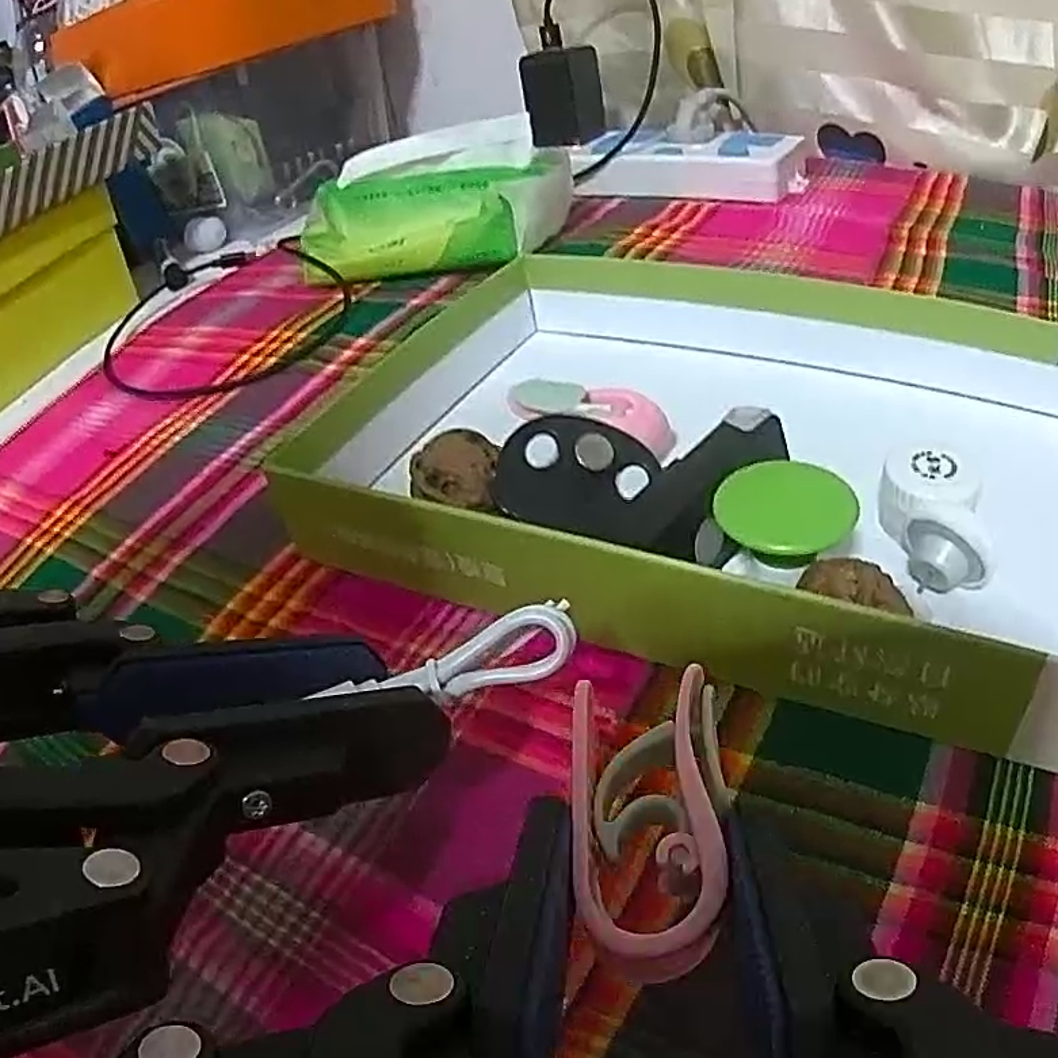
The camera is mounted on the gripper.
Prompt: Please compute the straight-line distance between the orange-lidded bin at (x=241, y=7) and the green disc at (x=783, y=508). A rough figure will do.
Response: 0.52 metres

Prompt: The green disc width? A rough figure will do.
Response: 0.03 metres

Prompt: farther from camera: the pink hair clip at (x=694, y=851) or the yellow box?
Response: the yellow box

